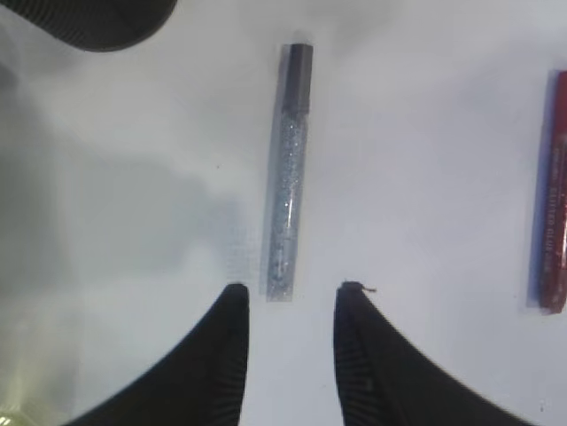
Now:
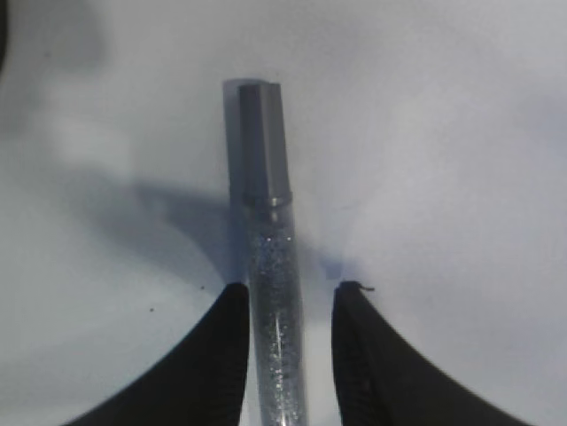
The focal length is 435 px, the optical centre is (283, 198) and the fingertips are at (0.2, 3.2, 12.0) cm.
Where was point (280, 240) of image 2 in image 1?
[299, 130]
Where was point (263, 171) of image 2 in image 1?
[296, 91]
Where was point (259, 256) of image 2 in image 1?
[286, 137]
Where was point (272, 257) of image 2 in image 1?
[294, 139]
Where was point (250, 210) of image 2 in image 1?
[285, 113]
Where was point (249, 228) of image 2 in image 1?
[283, 123]
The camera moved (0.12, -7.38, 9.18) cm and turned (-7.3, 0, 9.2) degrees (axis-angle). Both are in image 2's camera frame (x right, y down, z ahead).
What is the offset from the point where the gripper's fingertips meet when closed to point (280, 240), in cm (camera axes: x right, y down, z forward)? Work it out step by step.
Match in image 1: (299, 130)
Lens distortion: small
Without the rotation = (299, 130) rotated by (7.3, 0, -9.2) degrees = (284, 70)
Disparity in y = 70 - 240 = -170 px
Pixels from centre = 70 - 198 = -128 px
Depth = (focal length * move down - pixels from centre * move ahead) / disparity = (435 * (-7.38) - (-128) * 9.18) / (-170) = (-3210.3 - (-1175.04)) / (-170) = -2035.26 / (-170) = 12.0 cm
Right of the camera = (x - centre x) * depth / focal length = (280 - 283) * 12.0 / 435 = -0.1 cm
Down from the camera = (y - centre y) * depth / focal length = (240 - 198) * 12.0 / 435 = 1.2 cm
Offset = (right, down, depth) - fingertips = (-0.1, 1.2, 12.0) - (0.2, 3.2, 12.0) = (-0.3, -2.0, 0.0) cm
Between the fingers? no
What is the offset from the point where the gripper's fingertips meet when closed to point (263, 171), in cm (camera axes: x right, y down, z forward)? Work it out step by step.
Match in image 1: (296, 91)
Lens distortion: small
Without the rotation = (296, 91) rotated by (7.3, 0, -9.2) degrees = (274, 29)
Disparity in y = 29 - 171 = -142 px
Pixels from centre = 29 - 198 = -169 px
Depth = (focal length * move down - pixels from centre * move ahead) / disparity = (435 * (-7.38) - (-169) * 9.18) / (-142) = (-3210.3 - (-1551.42)) / (-142) = -1658.88 / (-142) = 11.7 cm
Right of the camera = (x - centre x) * depth / focal length = (263 - 283) * 11.7 / 435 = -0.5 cm
Down from the camera = (y - centre y) * depth / focal length = (171 - 198) * 11.7 / 435 = -0.7 cm
Offset = (right, down, depth) - fingertips = (-0.5, -0.7, 11.7) - (0.2, 3.2, 12.0) = (-0.7, -3.9, -0.3) cm
Between the fingers? no
